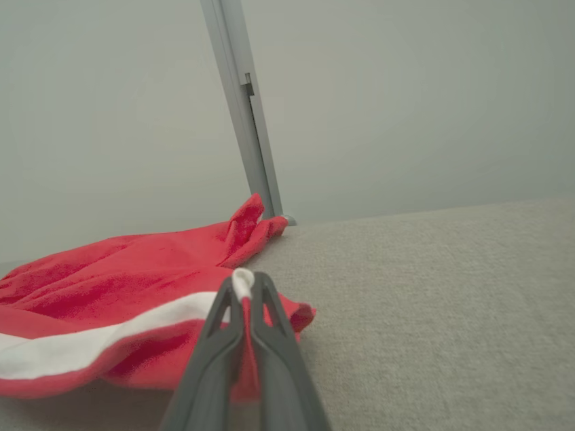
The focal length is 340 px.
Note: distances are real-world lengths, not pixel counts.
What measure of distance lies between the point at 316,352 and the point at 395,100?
469 millimetres

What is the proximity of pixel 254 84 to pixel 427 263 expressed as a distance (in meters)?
0.431

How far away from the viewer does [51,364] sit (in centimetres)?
13.8

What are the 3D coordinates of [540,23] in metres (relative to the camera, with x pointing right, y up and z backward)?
(0.328, 0.249, -0.495)

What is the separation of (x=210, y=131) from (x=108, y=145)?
22.8 cm

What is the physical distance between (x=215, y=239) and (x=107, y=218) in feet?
1.823

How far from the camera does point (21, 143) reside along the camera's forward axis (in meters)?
0.687

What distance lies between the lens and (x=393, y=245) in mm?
300

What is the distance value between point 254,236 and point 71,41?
554 millimetres

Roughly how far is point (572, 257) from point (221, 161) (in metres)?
0.539

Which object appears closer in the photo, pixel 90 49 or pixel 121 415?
pixel 121 415

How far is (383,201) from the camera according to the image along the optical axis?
2.105 feet

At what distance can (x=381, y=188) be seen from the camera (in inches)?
24.79

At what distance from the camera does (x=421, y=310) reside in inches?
8.60

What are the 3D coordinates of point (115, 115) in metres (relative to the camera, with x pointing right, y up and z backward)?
(-0.336, 0.197, -0.638)

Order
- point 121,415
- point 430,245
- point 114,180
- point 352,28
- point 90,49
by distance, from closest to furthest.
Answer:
point 121,415 → point 430,245 → point 352,28 → point 90,49 → point 114,180

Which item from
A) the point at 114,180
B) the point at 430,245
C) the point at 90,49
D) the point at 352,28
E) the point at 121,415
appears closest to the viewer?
the point at 121,415

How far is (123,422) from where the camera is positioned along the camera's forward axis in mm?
166

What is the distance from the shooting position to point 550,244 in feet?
0.874

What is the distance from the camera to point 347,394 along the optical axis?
0.554ft

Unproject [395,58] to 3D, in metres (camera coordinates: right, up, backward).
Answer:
(0.154, 0.227, -0.535)

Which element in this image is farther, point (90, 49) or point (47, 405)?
point (90, 49)

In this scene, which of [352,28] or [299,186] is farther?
[299,186]
